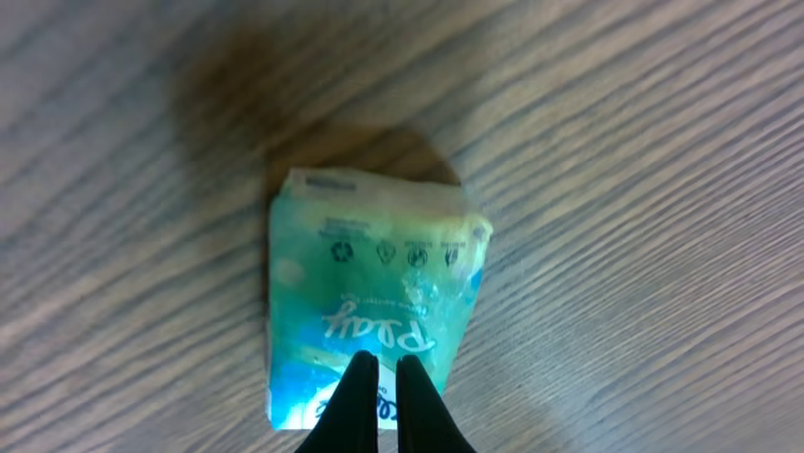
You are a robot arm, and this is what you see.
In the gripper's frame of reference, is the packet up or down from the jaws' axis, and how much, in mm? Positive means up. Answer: 28
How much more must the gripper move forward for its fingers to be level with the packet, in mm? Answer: 15
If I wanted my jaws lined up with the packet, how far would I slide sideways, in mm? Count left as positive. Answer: 5
